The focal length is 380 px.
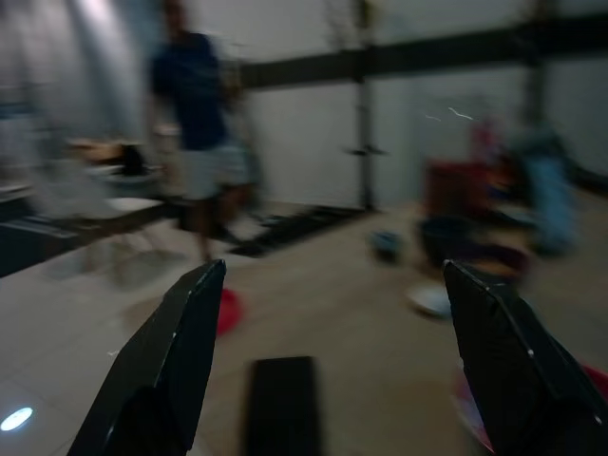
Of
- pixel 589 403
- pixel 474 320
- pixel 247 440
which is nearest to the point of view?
pixel 589 403

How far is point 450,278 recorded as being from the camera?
0.350 feet

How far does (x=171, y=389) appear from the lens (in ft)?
0.221

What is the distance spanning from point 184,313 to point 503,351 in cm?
6.5

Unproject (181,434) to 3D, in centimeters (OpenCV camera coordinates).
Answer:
(-2.3, 3.8, 7.0)

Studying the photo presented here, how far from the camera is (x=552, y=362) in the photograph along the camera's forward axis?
0.222 feet

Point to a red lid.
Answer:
[227, 310]

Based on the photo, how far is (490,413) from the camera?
3.12 inches

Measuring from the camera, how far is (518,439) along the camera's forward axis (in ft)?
0.233

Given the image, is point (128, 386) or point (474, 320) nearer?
point (128, 386)

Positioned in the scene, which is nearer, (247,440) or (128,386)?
(128,386)

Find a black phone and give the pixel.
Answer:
(282, 404)

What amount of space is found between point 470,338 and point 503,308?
0.55 inches

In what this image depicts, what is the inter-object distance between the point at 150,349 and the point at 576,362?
7.9 cm

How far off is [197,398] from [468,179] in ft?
2.758

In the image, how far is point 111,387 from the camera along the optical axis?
0.065 m

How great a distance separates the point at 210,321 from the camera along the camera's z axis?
0.296 feet

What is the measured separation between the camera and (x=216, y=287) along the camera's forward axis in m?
0.101

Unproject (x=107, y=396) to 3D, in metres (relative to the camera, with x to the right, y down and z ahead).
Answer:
(-0.033, 0.028, 0.063)
